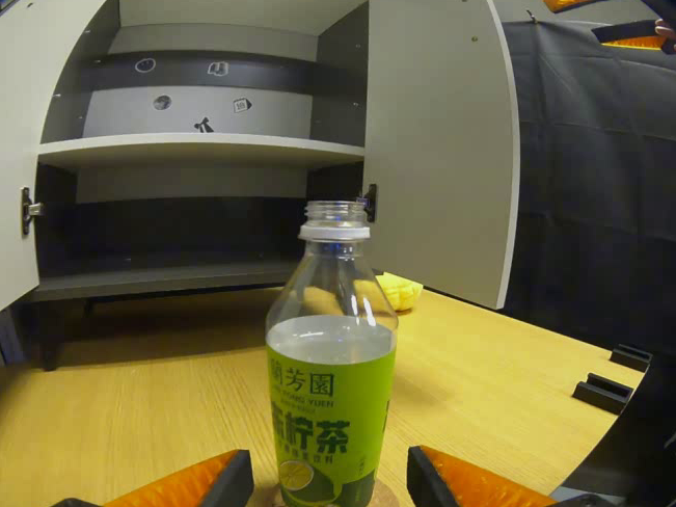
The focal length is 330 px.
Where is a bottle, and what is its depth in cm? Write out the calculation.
Pixel: (332, 322)
Endpoints: (268, 364), (393, 364)
Size in pixels = 393 - 268 = 125 px
Physical size ≈ 5.8 cm
Depth = focal length × physical size / size in pixels = 330 × 5.8 / 125 = 15.3 cm
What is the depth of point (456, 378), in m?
0.412
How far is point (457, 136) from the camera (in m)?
0.309
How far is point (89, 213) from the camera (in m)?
0.510
